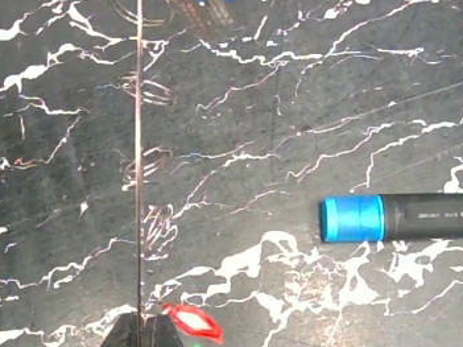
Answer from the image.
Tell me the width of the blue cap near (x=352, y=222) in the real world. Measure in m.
0.036 meters
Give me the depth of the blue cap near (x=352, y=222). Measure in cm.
32.7 centimeters
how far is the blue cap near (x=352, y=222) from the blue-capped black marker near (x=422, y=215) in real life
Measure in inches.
1.5 inches
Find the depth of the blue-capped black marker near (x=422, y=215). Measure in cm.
32.4 centimeters
